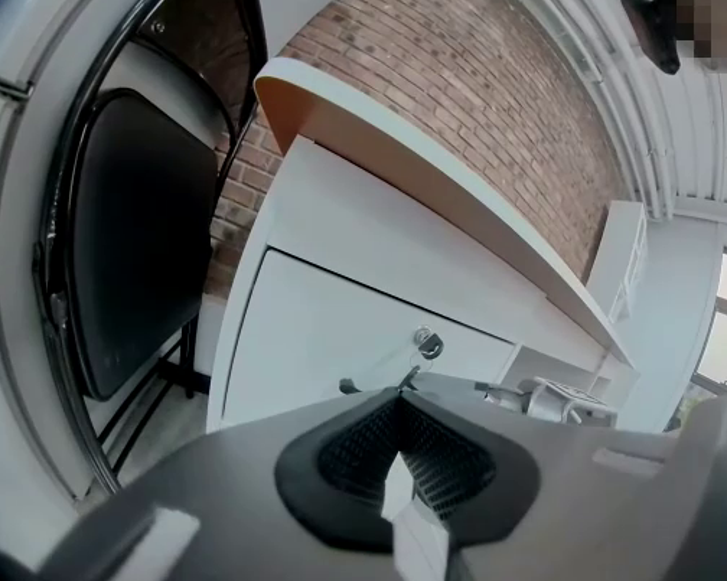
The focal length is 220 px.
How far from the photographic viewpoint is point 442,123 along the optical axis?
2.282 feet

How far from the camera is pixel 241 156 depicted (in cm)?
58.6

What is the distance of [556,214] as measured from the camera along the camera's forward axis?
1004 millimetres

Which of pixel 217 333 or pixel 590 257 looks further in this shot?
pixel 590 257

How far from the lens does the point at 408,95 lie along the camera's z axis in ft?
2.087

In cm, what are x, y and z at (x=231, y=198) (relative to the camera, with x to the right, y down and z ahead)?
(-41.9, -28.1, 61.6)

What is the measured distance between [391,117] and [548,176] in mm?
1449

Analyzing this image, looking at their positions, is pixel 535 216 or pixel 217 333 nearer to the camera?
pixel 217 333

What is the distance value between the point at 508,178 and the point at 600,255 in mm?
1291

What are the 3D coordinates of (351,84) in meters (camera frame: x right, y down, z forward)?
(-0.071, -0.708, 0.586)

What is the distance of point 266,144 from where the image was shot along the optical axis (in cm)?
59.5

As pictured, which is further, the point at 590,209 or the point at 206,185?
the point at 590,209

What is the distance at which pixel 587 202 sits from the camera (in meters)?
1.087

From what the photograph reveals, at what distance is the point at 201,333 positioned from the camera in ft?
2.233

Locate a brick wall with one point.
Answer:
[469,77]

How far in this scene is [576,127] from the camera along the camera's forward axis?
865 millimetres

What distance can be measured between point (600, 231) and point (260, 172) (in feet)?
8.373

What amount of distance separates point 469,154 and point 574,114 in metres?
1.234
